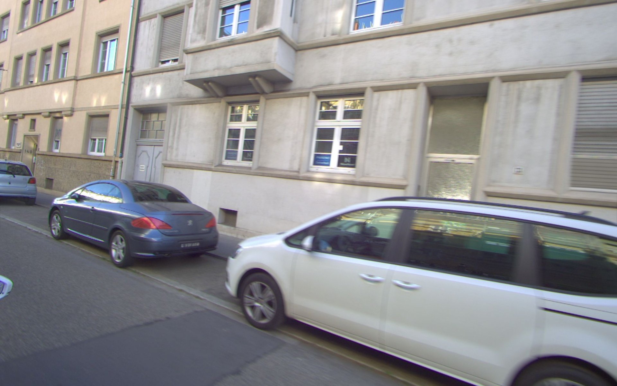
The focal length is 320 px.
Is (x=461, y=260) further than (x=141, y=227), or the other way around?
(x=141, y=227)

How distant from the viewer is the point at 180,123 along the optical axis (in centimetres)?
1089

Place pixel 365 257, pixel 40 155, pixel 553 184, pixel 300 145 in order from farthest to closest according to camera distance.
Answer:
pixel 40 155 → pixel 300 145 → pixel 553 184 → pixel 365 257

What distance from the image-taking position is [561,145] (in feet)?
18.1

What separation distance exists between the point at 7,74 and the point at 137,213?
22.3m

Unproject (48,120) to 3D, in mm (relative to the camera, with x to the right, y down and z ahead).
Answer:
(-13437, -4006, 16295)

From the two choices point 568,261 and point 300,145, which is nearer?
point 568,261

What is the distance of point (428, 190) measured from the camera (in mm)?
7131

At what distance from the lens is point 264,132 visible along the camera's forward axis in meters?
9.00

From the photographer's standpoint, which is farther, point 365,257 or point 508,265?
point 365,257

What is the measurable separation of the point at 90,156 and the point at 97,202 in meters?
9.56

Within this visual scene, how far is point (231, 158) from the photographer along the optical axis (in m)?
9.84

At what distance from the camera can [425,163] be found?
7.21 meters

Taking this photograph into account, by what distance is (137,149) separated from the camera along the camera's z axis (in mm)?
12646

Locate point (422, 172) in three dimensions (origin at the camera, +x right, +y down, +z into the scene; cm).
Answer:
(253, -62, 714)

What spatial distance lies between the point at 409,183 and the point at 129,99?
37.5 ft

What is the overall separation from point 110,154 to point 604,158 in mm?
15329

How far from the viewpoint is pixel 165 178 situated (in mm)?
11117

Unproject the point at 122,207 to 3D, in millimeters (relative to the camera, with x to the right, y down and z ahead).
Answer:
(-3275, 105, 5544)

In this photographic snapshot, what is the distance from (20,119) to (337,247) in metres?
22.8

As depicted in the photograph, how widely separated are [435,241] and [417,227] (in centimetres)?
20

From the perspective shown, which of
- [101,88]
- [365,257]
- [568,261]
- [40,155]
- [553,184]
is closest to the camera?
[568,261]

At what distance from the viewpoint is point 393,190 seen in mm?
6992
